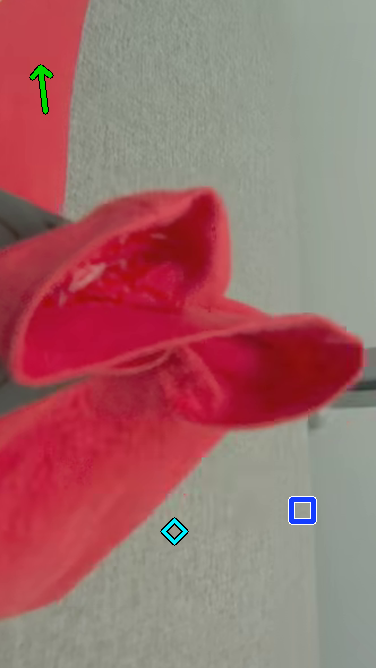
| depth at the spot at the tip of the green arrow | 189 mm |
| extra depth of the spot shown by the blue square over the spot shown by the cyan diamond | 111 mm |
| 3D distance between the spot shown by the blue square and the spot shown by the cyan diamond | 136 mm |
